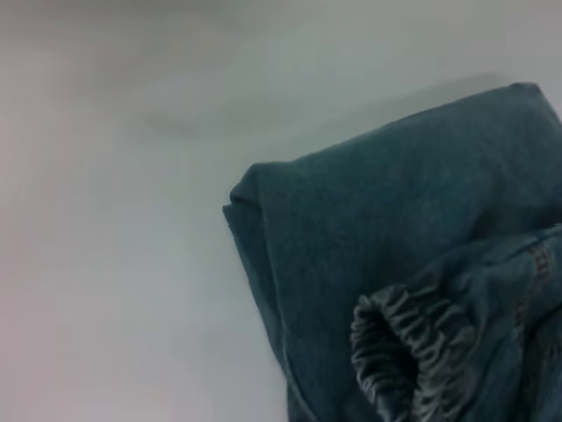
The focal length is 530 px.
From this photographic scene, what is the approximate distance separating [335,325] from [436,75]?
18.6cm

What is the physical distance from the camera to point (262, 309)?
0.274 meters

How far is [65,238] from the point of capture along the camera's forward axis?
10.85 inches

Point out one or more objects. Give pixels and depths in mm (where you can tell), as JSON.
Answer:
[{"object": "ruffled waist", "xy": [404, 344]}, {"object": "shorts", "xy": [378, 238], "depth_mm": 279}]

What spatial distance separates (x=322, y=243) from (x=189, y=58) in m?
0.146

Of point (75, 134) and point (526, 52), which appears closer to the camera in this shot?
point (75, 134)

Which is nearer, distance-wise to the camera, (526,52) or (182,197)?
(182,197)

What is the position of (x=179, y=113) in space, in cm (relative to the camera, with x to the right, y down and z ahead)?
(-6.3, -5.8, 31.4)

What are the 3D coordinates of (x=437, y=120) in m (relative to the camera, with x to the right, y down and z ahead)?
(0.087, -0.054, 0.309)

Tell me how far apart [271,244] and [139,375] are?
9.0 cm

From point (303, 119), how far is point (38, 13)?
170mm

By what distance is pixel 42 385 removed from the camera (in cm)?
25.1

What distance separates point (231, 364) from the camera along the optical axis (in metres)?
0.270

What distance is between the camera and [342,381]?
0.257 meters

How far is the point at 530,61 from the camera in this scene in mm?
372

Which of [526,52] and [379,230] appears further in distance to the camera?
[526,52]

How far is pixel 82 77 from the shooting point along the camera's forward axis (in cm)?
31.1

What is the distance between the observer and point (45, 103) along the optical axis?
0.302 m
